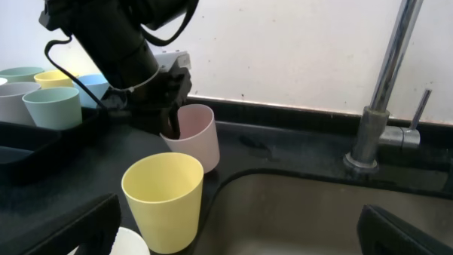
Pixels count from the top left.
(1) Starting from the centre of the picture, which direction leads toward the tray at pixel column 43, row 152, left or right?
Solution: left
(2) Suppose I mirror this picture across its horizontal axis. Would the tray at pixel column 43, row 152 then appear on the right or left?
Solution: left
